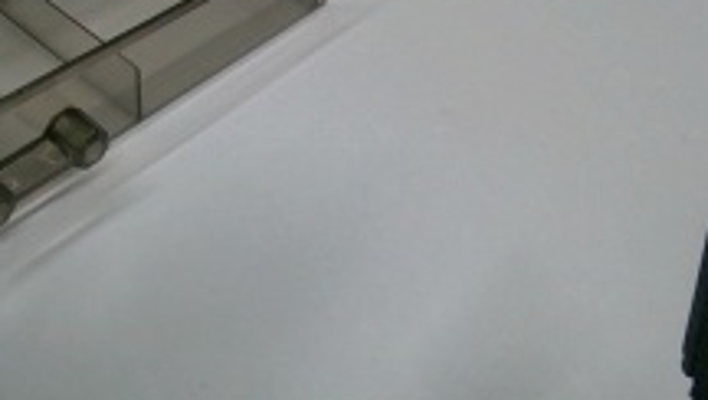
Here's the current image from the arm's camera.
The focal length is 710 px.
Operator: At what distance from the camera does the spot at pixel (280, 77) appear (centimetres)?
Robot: 20.1
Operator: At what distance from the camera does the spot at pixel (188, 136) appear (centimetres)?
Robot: 18.1
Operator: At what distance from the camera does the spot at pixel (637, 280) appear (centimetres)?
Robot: 17.7
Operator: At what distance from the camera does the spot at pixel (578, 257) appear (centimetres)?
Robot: 17.8
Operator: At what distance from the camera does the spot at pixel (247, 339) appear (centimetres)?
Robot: 14.8
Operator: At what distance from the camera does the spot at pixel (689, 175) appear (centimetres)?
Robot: 20.4
